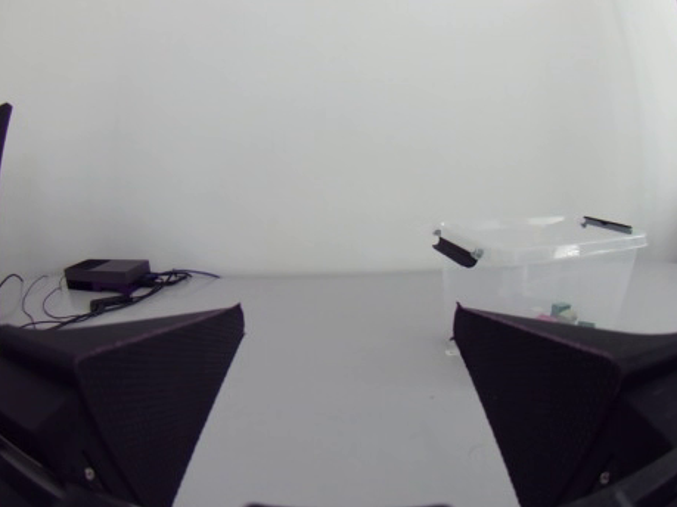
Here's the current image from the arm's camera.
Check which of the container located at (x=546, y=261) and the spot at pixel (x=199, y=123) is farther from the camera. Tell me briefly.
The spot at pixel (x=199, y=123) is further.
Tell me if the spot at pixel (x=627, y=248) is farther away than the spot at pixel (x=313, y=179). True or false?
False
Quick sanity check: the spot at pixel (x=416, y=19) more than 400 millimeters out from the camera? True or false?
True
